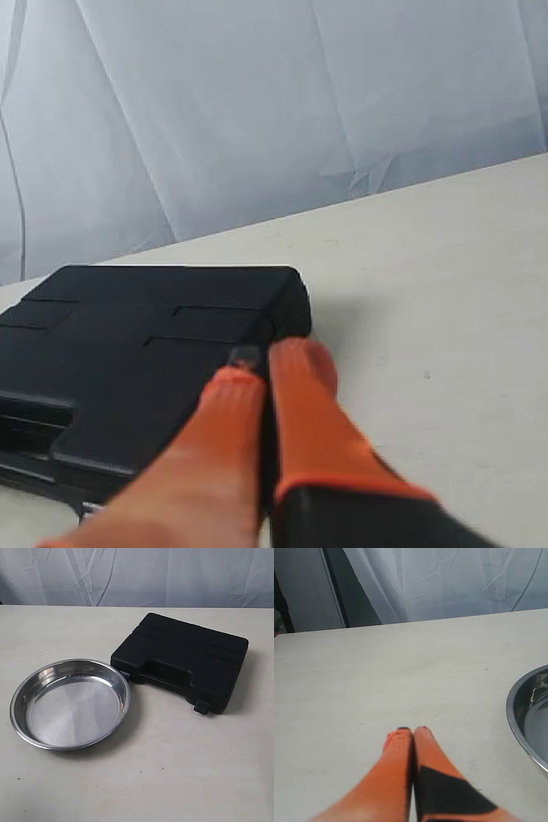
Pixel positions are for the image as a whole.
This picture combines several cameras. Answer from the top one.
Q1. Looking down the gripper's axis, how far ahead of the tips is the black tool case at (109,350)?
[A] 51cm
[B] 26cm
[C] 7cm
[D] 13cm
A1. [B]

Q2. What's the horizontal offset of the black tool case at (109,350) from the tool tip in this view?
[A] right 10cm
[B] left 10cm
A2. [B]

